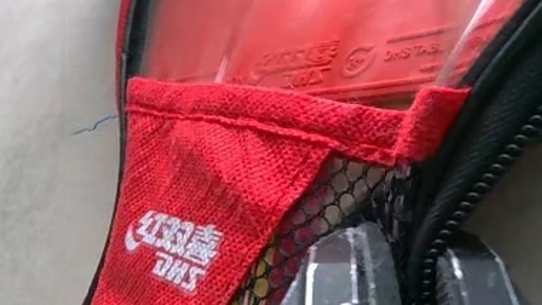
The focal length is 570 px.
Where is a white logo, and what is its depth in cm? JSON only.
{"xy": [186, 247], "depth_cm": 12.1}
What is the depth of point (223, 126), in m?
0.124
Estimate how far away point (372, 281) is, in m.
0.075
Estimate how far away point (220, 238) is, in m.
0.114
